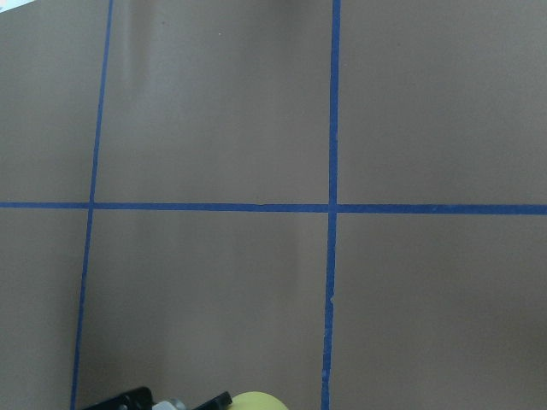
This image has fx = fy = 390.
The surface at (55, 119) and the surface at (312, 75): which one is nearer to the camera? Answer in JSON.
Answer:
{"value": "surface at (312, 75)"}
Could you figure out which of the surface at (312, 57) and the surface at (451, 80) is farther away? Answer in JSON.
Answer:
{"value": "surface at (312, 57)"}
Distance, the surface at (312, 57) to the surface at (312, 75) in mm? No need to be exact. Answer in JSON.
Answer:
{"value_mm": 23}
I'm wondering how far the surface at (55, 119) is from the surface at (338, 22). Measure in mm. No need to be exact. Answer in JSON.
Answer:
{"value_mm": 503}
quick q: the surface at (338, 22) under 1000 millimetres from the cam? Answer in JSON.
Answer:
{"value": true}
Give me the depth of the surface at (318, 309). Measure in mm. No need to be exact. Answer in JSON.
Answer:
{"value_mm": 448}
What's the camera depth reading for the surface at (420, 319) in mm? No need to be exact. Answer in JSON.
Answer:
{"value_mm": 402}
